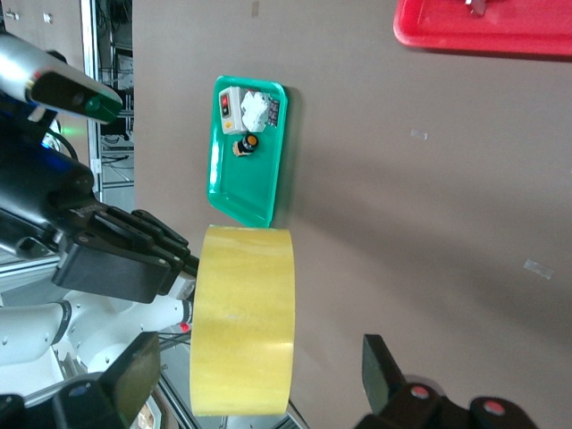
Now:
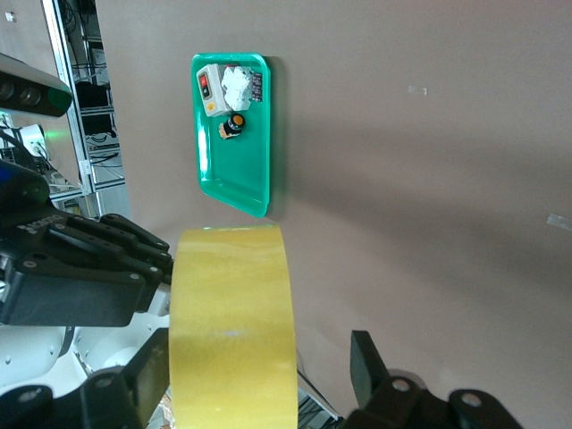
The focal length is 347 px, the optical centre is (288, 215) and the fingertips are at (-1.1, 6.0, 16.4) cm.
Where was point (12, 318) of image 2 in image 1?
[65, 281]
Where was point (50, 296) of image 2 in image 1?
[96, 267]
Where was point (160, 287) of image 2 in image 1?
[181, 274]
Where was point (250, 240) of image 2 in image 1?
[265, 239]
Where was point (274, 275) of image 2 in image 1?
[283, 268]
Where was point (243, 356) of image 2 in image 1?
[251, 328]
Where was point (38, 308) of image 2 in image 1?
[86, 276]
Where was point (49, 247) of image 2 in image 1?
[95, 229]
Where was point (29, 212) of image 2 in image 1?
[77, 199]
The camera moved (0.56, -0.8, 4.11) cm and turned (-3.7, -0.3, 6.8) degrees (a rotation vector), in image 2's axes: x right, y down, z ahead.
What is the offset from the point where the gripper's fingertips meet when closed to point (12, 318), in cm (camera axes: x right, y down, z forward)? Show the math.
Match in image 1: (65, 281)
Lens distortion: small
Without the rotation = (65, 281) rotated by (3.7, 0.3, -6.8) degrees = (78, 283)
Shift in x = 78 - 12 = 66 px
Pixels from centre = 78 - 288 = -210 px
Depth = (focal length * move right - pixels from centre * move ahead) / shift = (347 * 0.56 - (-210) * 4.11) / 66 = (194.32 - (-863.1)) / 66 = 1057.42 / 66 = 16.0 cm
Right of the camera = (x - centre x) * depth / focal length = (12 - 288) * 16.0 / 347 = -12.7 cm
Down from the camera = (y - centre y) * depth / focal length = (318 - 215) * 16.0 / 347 = 4.7 cm
From the fingertips = (right, down, depth) - fingertips = (-12.7, 4.7, 16.0) - (-1.1, 6.0, 16.4) = (-11.6, -1.3, -0.4) cm
Between the fingers? no
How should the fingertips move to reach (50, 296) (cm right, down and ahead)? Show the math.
Match in image 1: (96, 267)
Lens distortion: small
Without the rotation = (96, 267) rotated by (3.7, 0.3, -6.8) degrees = (106, 266)
Shift in x = 106 - 50 = 56 px
Pixels from centre = 106 - 288 = -182 px
Depth = (focal length * move right - pixels from centre * move ahead) / shift = (347 * 0.56 - (-182) * 4.11) / 56 = (194.32 - (-748.02)) / 56 = 942.34 / 56 = 16.8 cm
Right of the camera ~ -11.7 cm
Down from the camera ~ 3.9 cm
From the fingertips = (right, down, depth) - fingertips = (-11.7, 3.9, 16.8) - (-1.1, 6.0, 16.4) = (-10.6, -2.1, 0.4) cm
Between the fingers? no
